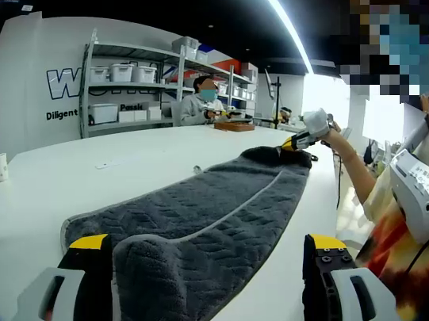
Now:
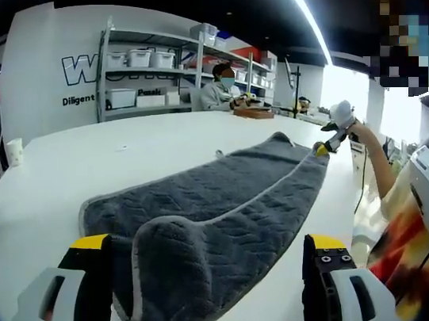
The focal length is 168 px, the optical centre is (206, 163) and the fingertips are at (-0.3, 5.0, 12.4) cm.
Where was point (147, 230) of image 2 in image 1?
[122, 248]
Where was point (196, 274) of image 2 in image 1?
[169, 290]
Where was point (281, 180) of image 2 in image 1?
[259, 193]
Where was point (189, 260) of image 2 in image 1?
[162, 276]
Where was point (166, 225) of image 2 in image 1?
[140, 243]
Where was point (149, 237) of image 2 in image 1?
[124, 255]
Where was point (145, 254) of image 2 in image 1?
[121, 271]
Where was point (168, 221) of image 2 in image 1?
[141, 240]
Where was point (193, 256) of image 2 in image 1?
[165, 273]
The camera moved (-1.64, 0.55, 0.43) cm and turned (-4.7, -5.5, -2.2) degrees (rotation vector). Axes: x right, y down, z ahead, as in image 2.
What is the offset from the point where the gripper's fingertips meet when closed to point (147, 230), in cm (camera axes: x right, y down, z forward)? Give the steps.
Same point in image 1: (122, 248)
Lens distortion: too large to triangulate
Depth by eye ≈ 15.1 cm
Right of the camera ≈ -5.9 cm
Down from the camera ≈ 6.7 cm
From the fingertips = (right, down, depth) − fingertips = (-5.9, 6.7, 15.1) − (-0.3, 5.0, 12.4) = (-5.6, 1.7, 2.7) cm
Is that point where the fingertips would close? no
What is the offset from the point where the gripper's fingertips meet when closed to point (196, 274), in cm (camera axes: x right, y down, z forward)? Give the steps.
Same point in image 1: (169, 290)
Lens distortion: too large to triangulate
Depth by eye ≈ 13.3 cm
Right of the camera ≈ -0.9 cm
Down from the camera ≈ 10.5 cm
From the fingertips = (right, down, depth) − fingertips = (-0.9, 10.5, 13.3) − (-0.3, 5.0, 12.4) = (-0.6, 5.5, 0.9) cm
Is that point where the fingertips would close? no
